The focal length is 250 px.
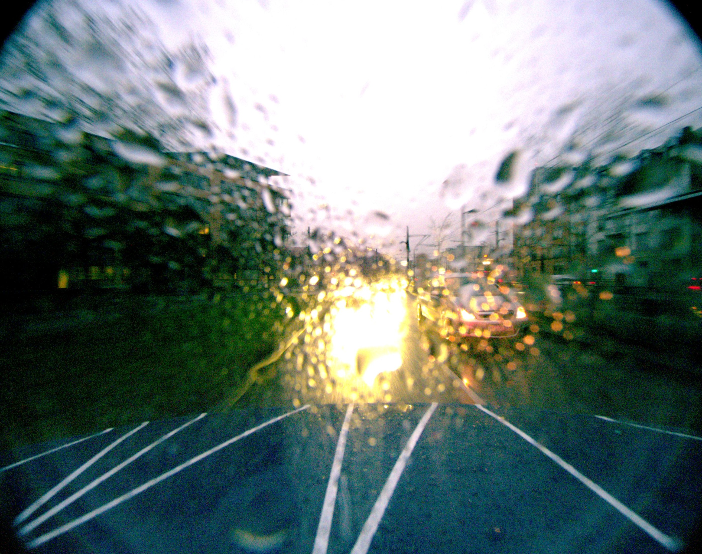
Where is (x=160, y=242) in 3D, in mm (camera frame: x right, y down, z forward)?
(-15831, -3075, 20316)

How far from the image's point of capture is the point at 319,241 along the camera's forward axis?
44607mm

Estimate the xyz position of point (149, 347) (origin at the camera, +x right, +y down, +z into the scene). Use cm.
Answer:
(-466, 155, 566)

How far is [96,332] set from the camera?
6503mm

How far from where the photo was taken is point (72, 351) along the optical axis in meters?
5.12

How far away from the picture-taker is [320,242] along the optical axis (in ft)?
146

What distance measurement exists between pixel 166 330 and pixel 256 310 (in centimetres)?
437

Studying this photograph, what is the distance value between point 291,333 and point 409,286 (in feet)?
89.6

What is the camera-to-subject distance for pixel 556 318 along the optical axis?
22.6ft

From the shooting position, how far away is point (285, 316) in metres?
9.66

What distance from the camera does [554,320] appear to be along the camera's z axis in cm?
653

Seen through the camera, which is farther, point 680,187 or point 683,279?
point 680,187

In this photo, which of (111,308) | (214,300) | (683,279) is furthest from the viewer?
(214,300)

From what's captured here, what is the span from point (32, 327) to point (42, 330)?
75 centimetres

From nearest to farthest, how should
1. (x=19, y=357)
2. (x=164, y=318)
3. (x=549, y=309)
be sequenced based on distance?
(x=19, y=357) → (x=549, y=309) → (x=164, y=318)

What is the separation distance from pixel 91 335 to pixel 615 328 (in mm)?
12229

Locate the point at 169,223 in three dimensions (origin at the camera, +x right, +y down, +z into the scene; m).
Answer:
(-15.52, -4.74, 20.93)

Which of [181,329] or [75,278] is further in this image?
[75,278]

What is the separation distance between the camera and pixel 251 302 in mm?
14944

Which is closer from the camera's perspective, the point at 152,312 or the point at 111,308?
the point at 152,312

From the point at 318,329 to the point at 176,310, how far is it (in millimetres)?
8037

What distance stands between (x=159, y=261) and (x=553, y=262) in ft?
195

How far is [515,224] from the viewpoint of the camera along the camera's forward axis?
57562 mm
